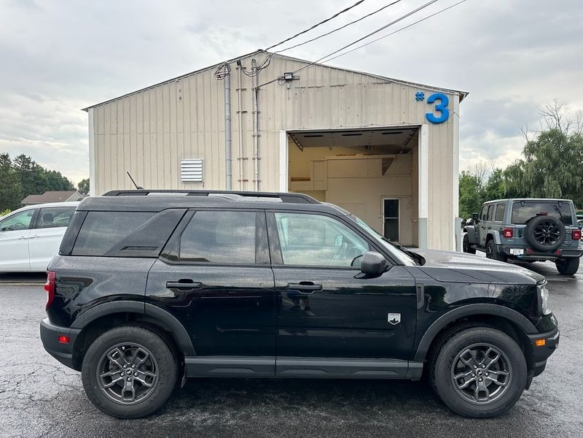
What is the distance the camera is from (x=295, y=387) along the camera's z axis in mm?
3467

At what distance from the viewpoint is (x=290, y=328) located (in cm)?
294

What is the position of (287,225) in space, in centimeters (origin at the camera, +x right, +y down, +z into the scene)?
(-3, 6, 316)

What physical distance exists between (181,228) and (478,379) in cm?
271

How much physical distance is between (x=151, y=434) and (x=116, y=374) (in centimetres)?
58

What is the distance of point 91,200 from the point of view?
3260 millimetres

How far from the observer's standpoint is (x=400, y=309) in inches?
114

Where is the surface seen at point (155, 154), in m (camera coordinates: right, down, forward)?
(-4.56, -2.16, 12.31)

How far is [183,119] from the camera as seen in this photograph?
12.1m

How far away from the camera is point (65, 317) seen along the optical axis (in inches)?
117

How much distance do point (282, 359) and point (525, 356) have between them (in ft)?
6.51

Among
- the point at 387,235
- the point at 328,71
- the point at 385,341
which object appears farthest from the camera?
the point at 387,235

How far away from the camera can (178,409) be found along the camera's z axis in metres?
3.06

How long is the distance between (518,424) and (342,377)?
4.54 feet

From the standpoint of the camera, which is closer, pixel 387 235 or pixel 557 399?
pixel 557 399

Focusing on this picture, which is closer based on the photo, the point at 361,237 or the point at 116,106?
the point at 361,237

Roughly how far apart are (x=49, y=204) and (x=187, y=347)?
24.1 feet

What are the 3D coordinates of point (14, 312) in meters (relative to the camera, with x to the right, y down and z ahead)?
(-4.42, 1.48, 5.85)

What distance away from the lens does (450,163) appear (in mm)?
10922

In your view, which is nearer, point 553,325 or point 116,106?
point 553,325

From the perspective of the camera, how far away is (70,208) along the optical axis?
336 inches

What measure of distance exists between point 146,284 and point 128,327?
398 mm

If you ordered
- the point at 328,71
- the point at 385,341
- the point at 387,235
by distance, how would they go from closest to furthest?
1. the point at 385,341
2. the point at 328,71
3. the point at 387,235
